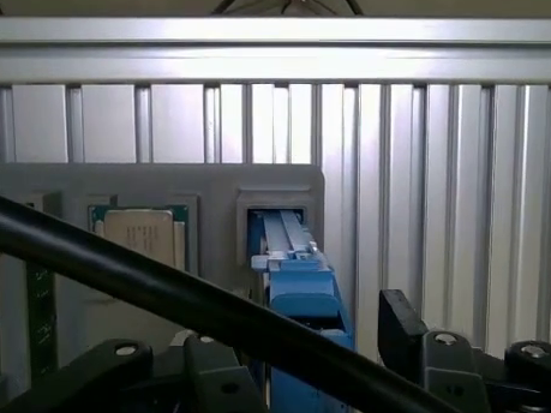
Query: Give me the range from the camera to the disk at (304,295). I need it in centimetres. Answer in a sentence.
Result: Its depth is about 11.2 centimeters.
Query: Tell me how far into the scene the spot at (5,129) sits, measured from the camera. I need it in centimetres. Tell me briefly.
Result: Estimated at 26.8 centimeters.
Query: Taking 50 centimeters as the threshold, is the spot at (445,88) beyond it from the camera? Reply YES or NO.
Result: NO
